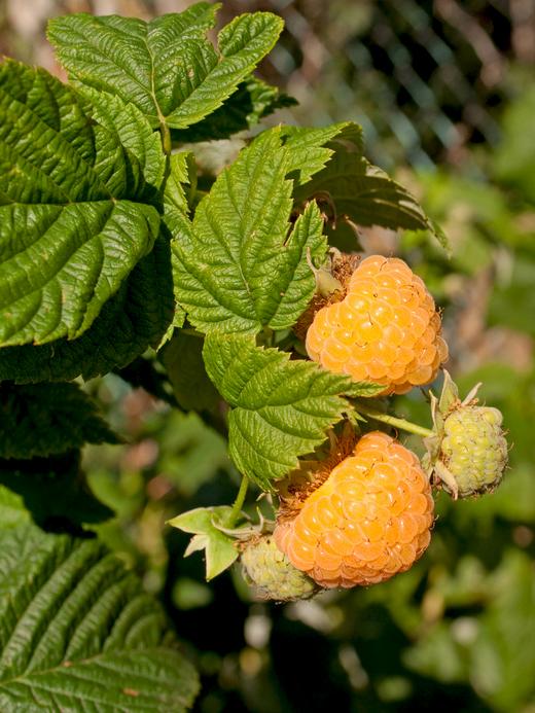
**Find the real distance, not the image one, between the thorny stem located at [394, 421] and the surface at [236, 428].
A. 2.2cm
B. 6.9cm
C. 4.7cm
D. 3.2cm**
A.

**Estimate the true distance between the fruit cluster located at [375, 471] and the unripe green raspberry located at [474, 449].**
1.4cm

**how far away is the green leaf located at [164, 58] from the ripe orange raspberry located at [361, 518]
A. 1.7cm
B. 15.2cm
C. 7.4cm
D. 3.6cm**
C.

